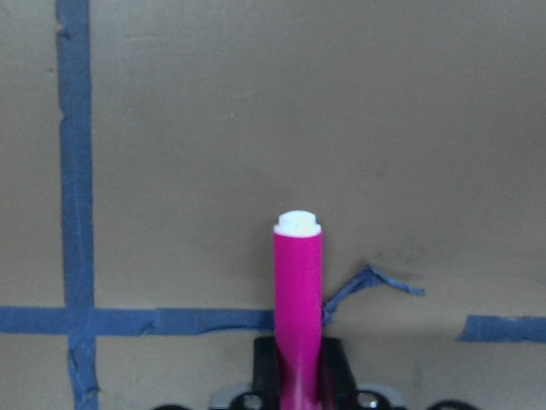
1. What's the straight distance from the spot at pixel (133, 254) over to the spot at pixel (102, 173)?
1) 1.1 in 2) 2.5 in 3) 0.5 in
1
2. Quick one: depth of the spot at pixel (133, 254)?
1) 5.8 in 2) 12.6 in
1
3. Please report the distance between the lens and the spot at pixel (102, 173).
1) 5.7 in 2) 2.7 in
1
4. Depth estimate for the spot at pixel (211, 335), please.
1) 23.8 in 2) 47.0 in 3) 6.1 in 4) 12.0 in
3
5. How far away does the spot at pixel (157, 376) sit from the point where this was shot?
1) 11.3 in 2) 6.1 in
2
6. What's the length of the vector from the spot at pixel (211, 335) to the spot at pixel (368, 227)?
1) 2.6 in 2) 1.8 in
1
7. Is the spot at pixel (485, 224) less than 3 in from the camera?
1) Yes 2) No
2
